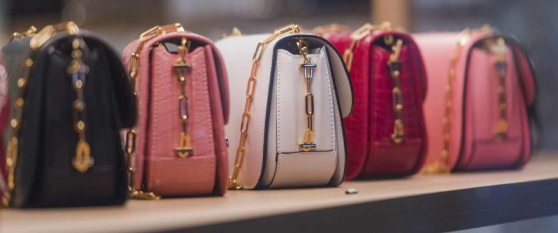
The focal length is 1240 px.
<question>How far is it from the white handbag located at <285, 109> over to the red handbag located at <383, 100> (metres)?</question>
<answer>0.151</answer>
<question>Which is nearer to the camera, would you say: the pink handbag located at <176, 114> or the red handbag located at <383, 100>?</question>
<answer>pink handbag</answer>
